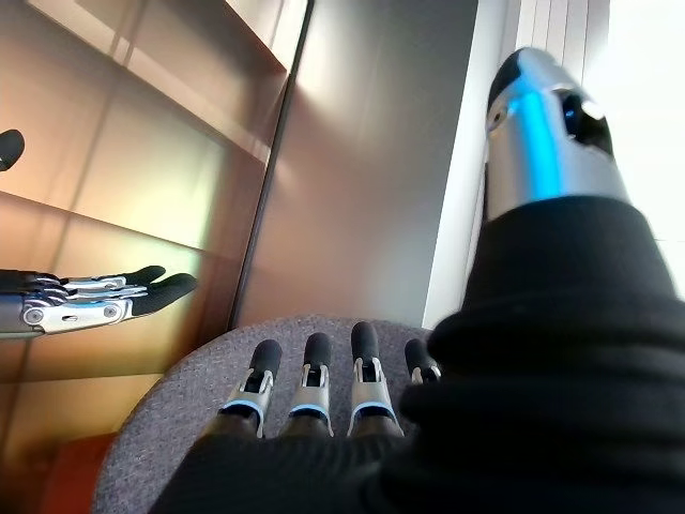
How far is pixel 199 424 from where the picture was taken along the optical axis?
564 millimetres
